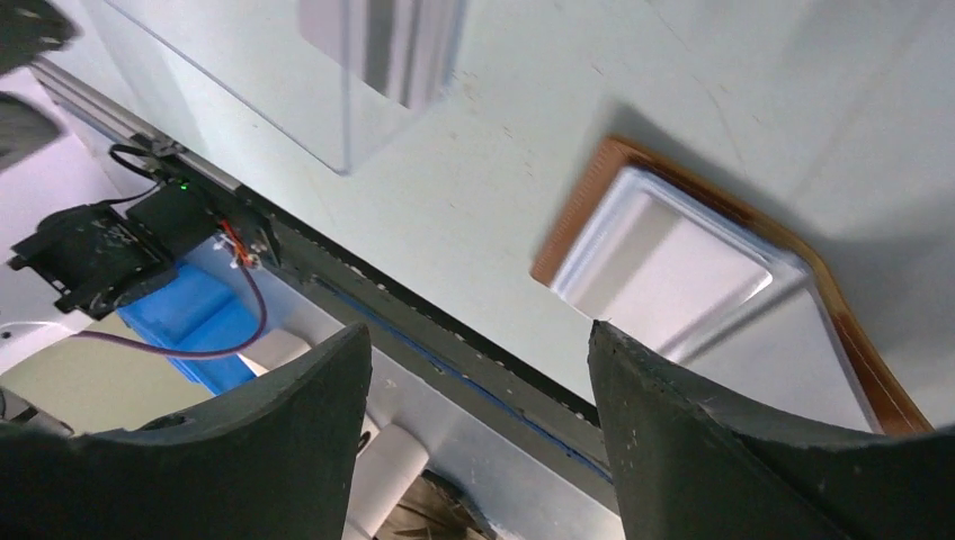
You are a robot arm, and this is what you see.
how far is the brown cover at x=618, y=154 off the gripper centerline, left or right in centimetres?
right 5.0
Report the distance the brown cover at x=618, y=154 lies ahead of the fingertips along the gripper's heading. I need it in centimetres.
6.3
